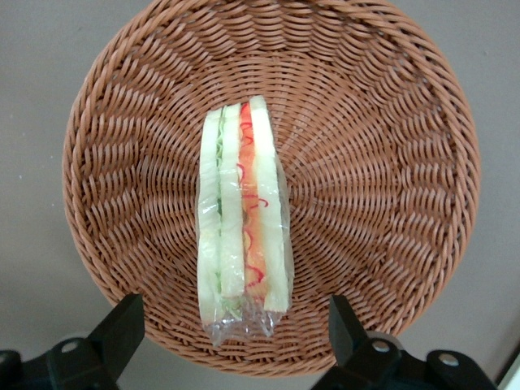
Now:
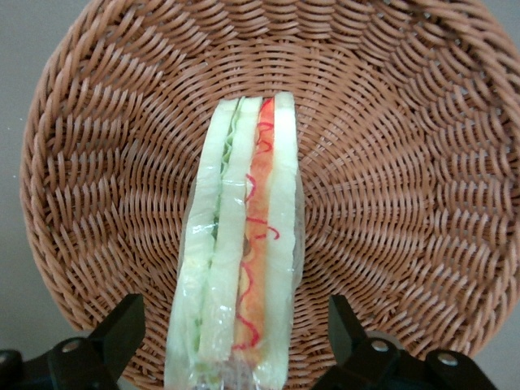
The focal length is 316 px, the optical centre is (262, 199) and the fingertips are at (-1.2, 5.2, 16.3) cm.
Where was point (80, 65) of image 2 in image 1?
[96, 105]
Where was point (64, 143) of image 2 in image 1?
[92, 167]
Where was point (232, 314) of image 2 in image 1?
[241, 261]
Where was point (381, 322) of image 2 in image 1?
[374, 272]
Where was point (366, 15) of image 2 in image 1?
[308, 25]
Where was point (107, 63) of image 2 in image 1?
[116, 99]
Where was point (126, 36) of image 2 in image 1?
[127, 76]
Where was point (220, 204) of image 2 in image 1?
[220, 189]
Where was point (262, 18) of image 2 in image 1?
[229, 41]
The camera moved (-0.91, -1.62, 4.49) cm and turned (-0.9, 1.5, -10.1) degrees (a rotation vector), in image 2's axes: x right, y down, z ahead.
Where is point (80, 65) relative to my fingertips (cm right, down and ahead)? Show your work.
Match in image 1: (96, 105)
Lens distortion: small
Without the rotation = (96, 105) rotated by (0.9, -1.5, 10.1) degrees = (104, 69)
Parallax in x = 104 - 80 = 24 px
Pixels from centre = 104 - 262 = -158 px
Depth = (focal length * move right - pixels from centre * move ahead) / parallax = (316 * (-0.91) - (-158) * 4.49) / 24 = (-287.56 - (-709.42)) / 24 = 421.86 / 24 = 17.6 cm
Right of the camera = (x - centre x) * depth / focal length = (80 - 262) * 17.6 / 316 = -10.1 cm
Down from the camera = (y - centre y) * depth / focal length = (65 - 199) * 17.6 / 316 = -7.5 cm
Offset = (right, down, depth) - fingertips = (-10.1, -7.5, 17.6) - (-1.2, 5.2, 16.3) = (-8.9, -12.7, 1.3) cm
Between the fingers? no
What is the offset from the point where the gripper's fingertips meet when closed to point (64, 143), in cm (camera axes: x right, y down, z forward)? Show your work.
Match in image 1: (92, 167)
Lens distortion: small
Without the rotation = (92, 167) rotated by (0.9, -1.5, 10.1) degrees = (90, 131)
Parallax in x = 90 - 64 = 26 px
Pixels from centre = 90 - 262 = -172 px
Depth = (focal length * move right - pixels from centre * move ahead) / parallax = (316 * (-0.91) - (-172) * 4.49) / 26 = (-287.56 - (-772.28)) / 26 = 484.72 / 26 = 18.6 cm
Right of the camera = (x - centre x) * depth / focal length = (64 - 262) * 18.6 / 316 = -11.7 cm
Down from the camera = (y - centre y) * depth / focal length = (143 - 199) * 18.6 / 316 = -3.3 cm
Offset = (right, down, depth) - fingertips = (-11.7, -3.3, 18.6) - (-1.2, 5.2, 16.3) = (-10.5, -8.5, 2.3) cm
Between the fingers? no
